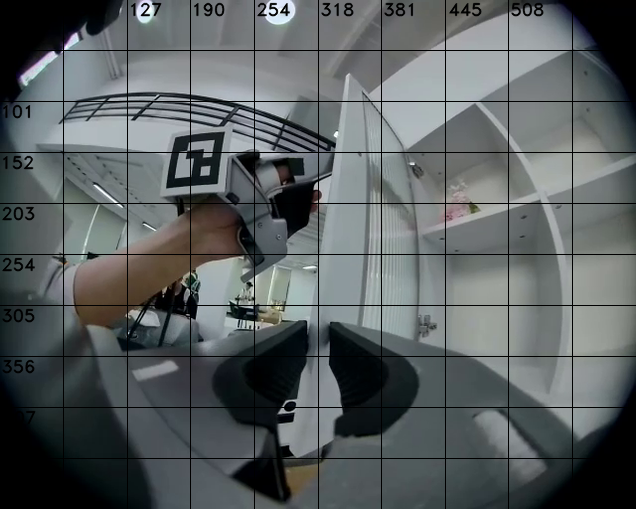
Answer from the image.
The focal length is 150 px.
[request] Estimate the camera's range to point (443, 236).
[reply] I'd estimate 29.8 centimeters.
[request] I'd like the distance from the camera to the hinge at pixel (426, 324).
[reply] 25.7 centimeters or so.
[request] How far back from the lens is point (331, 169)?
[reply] The camera is 16.4 centimeters from point (331, 169).
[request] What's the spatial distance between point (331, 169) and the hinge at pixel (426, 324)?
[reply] It's about 34.0 centimeters.
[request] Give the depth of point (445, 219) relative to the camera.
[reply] Depth: 29.1 centimeters.
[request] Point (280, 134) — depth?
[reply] 179.2 centimeters.
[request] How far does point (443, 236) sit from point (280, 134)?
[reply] approx 237.0 centimeters
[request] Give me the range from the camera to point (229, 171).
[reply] Its depth is about 10.5 centimeters.
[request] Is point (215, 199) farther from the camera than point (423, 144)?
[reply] Nope.
